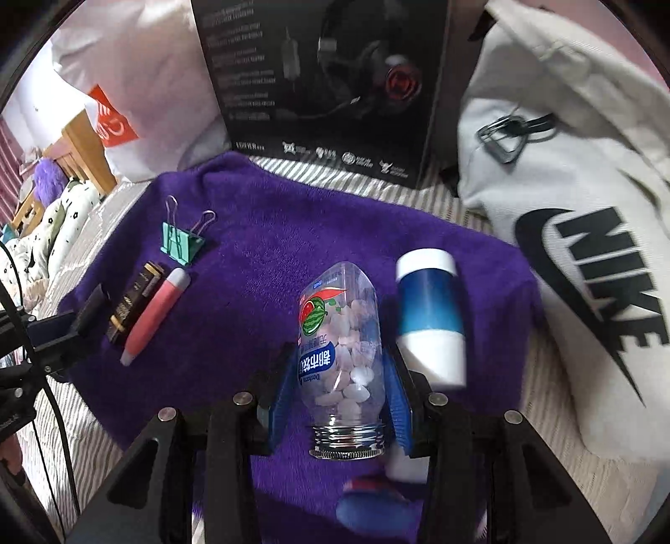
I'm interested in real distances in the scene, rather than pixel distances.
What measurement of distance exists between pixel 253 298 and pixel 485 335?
150 millimetres

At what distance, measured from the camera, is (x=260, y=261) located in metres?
0.177

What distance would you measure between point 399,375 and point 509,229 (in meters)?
0.124

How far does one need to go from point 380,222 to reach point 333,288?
7.0cm

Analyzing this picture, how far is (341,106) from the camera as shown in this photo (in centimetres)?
16.8

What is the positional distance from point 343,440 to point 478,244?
131mm

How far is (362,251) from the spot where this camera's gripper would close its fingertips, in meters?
0.075

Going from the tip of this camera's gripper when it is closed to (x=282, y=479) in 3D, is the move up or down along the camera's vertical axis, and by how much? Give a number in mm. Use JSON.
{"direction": "down", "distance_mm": 73}

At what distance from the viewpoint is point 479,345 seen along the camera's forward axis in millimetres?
137

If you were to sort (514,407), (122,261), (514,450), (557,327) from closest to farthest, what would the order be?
(514,450) → (514,407) → (557,327) → (122,261)

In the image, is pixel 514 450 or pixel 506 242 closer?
pixel 514 450

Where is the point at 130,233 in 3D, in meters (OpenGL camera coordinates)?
(-0.199, 0.049, -0.181)

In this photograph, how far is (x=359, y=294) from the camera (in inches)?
4.36

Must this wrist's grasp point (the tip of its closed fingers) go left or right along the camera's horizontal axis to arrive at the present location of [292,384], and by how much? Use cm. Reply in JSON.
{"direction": "left", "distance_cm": 2.1}

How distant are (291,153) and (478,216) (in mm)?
188

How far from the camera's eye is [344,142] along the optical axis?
7.85 inches

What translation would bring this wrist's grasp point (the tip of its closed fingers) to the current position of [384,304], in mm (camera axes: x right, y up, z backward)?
(26, 24, -29)

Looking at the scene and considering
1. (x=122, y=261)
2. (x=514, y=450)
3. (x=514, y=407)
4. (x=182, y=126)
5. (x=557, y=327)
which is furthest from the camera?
(x=182, y=126)

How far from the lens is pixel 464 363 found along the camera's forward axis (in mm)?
111

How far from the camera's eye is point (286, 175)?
0.233 metres

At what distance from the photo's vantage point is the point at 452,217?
0.654 feet

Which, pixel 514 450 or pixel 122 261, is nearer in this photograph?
pixel 514 450

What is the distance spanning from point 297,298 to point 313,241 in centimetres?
4.3

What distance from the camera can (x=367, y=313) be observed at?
4.25 inches

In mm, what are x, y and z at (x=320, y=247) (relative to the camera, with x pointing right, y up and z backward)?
(-14, 26, -178)

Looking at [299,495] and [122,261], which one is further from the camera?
[122,261]

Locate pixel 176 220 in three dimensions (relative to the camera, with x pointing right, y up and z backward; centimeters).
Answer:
(-15.2, 6.0, -19.9)
